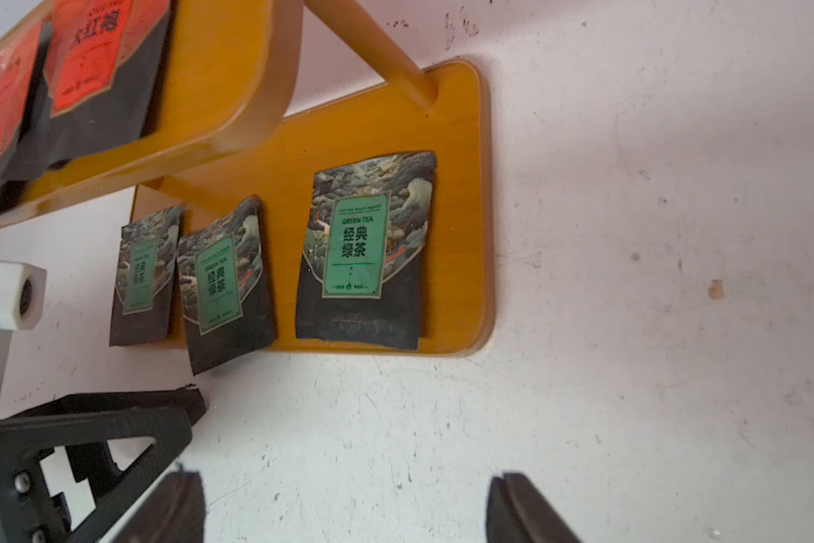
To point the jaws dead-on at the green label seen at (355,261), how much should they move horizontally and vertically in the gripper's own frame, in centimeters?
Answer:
0.1 cm left and 3.5 cm down
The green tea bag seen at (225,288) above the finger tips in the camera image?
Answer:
Yes
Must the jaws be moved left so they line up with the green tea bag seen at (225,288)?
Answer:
Yes
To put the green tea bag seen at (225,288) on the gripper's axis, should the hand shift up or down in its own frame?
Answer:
Down
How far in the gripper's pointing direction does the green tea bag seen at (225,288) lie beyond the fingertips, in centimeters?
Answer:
18.4 cm
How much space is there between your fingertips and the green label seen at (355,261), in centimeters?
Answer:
15.2 cm
